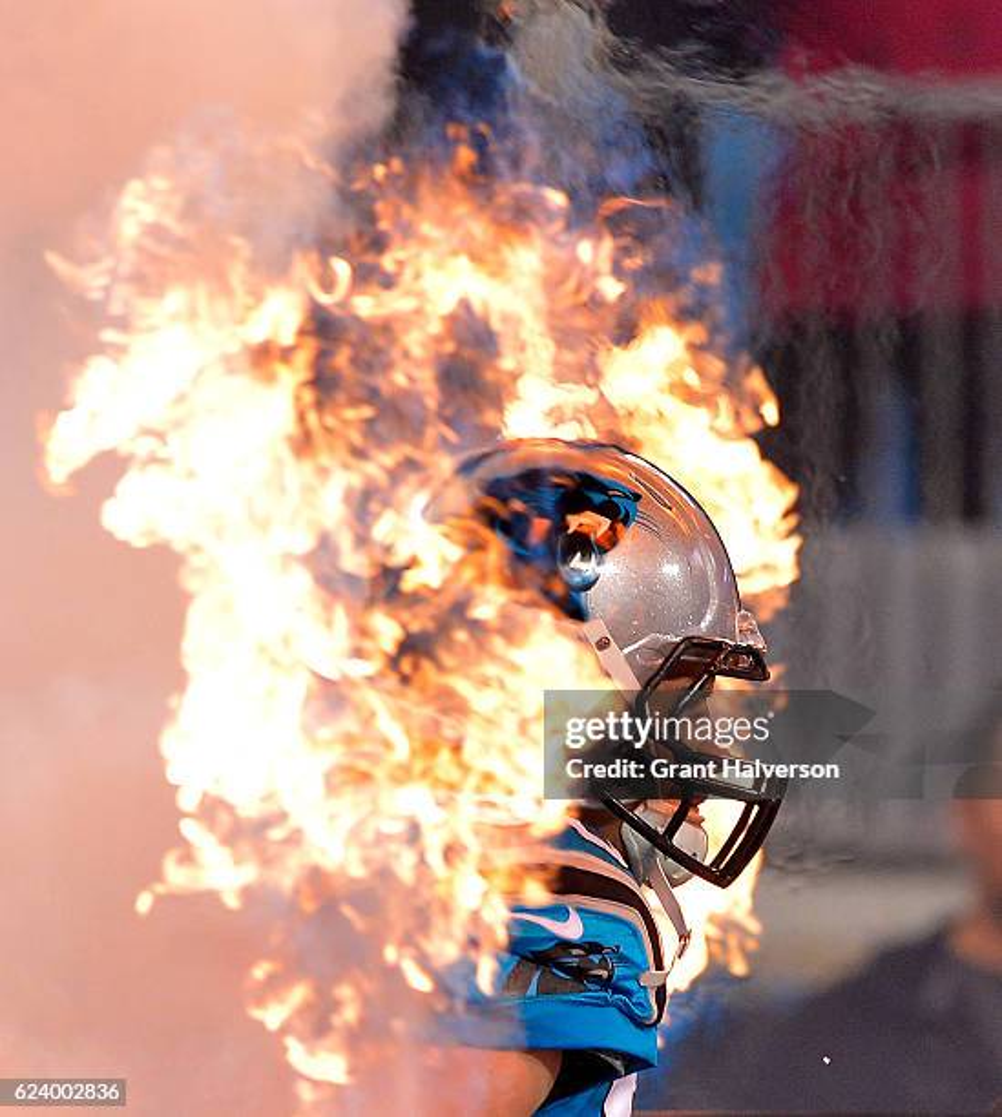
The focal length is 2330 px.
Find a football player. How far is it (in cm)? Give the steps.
Location: (612, 840)
Opposite edges: (579, 1114), (634, 457)
Apparent size = √((634 − 579)² + (1114 − 457)²) = 659 px
True size ≈ 50.7 cm
Depth = focal length × true size / apparent size = 2330 × 50.7 / 659 = 179.3 cm
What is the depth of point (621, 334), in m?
2.386
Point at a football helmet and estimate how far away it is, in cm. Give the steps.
Location: (637, 617)
Opposite edges: (553, 438), (747, 862)
Apparent size = √((747 − 553)² + (862 − 438)²) = 466 px
True size ≈ 36.1 cm
Depth = focal length × true size / apparent size = 2330 × 36.1 / 466 = 180.5 cm
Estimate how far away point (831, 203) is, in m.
2.452
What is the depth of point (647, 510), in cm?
183.0
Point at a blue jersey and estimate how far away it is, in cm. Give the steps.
Location: (575, 979)
Opposite edges: (568, 1114), (586, 829)
Apparent size = √((586 − 568)² + (1114 − 829)²) = 286 px
True size ≈ 21.0 cm
Depth = focal length × true size / apparent size = 2330 × 21.0 / 286 = 171.1 cm
